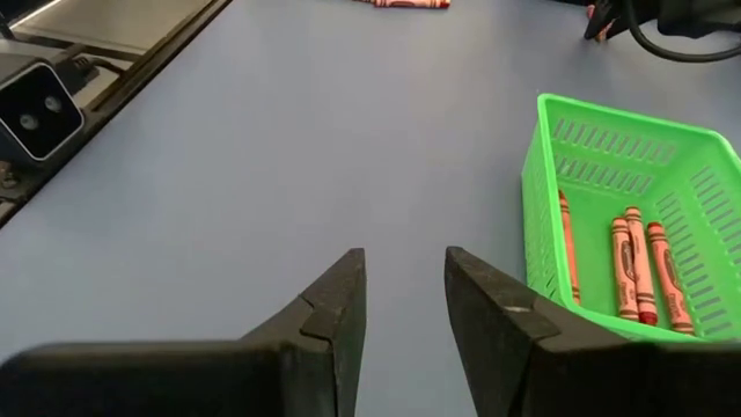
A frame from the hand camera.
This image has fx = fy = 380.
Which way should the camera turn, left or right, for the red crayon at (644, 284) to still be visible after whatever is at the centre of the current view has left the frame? Right.
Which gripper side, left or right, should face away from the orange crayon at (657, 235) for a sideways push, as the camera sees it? Left.
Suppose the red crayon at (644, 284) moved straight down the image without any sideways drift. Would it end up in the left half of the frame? No.
